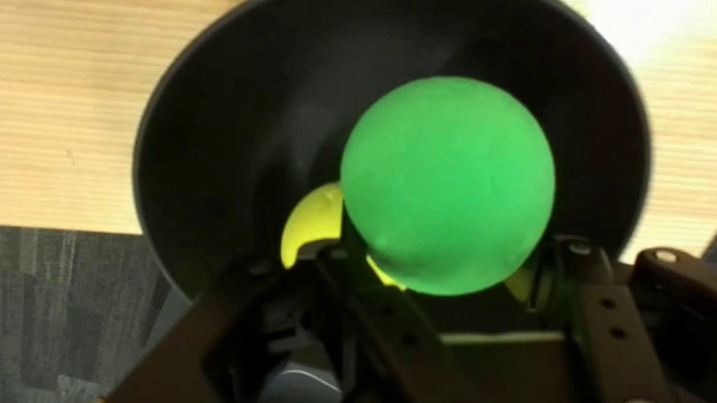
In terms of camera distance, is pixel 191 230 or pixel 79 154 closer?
pixel 191 230

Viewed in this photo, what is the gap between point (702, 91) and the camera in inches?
7.98

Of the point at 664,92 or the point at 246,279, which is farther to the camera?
the point at 664,92

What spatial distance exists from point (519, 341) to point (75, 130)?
212 millimetres

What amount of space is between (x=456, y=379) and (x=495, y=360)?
0.053 feet

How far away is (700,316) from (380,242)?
0.078 m

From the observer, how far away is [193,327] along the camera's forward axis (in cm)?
9.5

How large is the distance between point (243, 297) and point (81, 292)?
1.647 m

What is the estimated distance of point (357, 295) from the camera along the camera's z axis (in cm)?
9.9

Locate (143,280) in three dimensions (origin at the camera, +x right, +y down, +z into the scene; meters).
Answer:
(-0.655, 0.242, 1.464)

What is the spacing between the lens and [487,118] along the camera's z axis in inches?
5.06

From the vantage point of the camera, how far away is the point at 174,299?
3.594 ft

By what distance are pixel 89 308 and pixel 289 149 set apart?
160.5 centimetres

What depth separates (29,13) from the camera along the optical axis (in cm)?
19.0

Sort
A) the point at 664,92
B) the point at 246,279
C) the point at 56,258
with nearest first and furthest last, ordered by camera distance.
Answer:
the point at 246,279, the point at 664,92, the point at 56,258

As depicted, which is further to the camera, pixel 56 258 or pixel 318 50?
pixel 56 258

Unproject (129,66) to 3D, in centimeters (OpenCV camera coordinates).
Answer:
(-9.5, -5.6, 20.1)

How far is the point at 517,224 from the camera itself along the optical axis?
0.428ft

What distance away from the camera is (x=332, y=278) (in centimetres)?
11.2

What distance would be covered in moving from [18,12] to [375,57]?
5.49 inches

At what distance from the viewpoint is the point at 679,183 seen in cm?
22.9

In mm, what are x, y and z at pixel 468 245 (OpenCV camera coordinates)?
(30, 12, 131)

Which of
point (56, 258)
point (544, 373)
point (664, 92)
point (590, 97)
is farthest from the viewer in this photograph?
point (56, 258)
